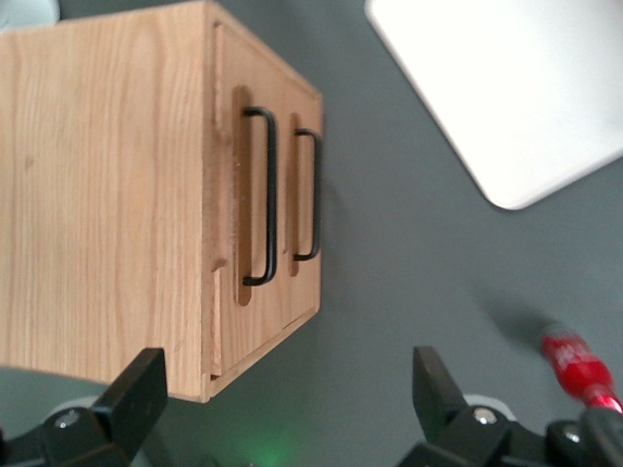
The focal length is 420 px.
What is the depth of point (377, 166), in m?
0.63
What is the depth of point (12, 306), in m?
0.42
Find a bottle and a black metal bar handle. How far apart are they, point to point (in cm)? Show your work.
Bottle: pixel (583, 374), depth ≈ 46.4 cm
Black metal bar handle: pixel (254, 110), depth ≈ 38.9 cm
Gap across the image ≈ 45.2 cm
Depth gap = 46.4 - 38.9 = 7.5 cm
Distance = sqrt(gap across the image^2 + depth gap^2) = sqrt(45.2^2 + 7.5^2) = 45.8 cm
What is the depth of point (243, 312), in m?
0.40
